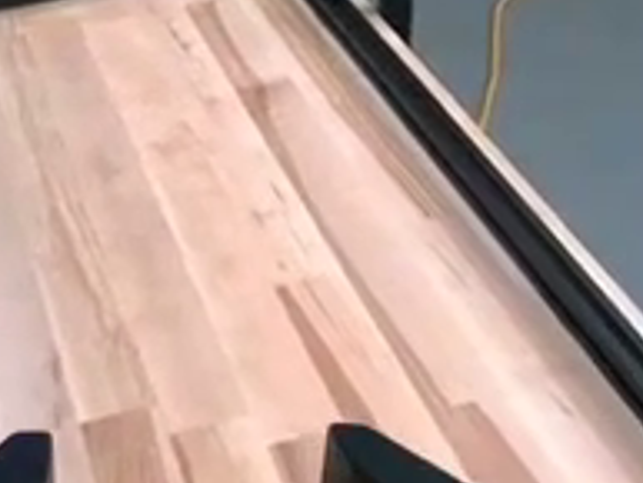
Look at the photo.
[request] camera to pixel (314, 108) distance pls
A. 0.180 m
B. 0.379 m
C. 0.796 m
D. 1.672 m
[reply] C.
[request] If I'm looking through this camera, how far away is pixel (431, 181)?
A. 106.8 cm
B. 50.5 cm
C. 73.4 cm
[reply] C.
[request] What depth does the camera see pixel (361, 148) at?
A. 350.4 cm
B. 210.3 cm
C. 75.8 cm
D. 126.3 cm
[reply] C.
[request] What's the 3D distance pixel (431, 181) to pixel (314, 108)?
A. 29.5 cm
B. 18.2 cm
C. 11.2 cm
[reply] C.
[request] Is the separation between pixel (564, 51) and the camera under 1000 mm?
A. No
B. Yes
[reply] A.
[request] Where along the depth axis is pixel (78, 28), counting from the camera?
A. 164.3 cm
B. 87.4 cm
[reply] B.
